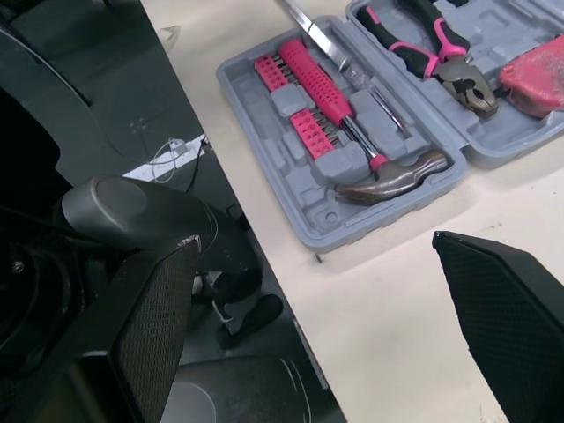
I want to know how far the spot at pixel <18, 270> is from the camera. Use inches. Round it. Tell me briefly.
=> 9 inches or so.
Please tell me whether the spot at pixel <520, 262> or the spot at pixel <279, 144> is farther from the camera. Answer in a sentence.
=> I think the spot at pixel <279, 144>.
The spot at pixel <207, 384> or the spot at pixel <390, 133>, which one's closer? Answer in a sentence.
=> The nearer one is the spot at pixel <390, 133>.
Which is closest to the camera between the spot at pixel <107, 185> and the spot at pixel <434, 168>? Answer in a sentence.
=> That's the spot at pixel <434, 168>.
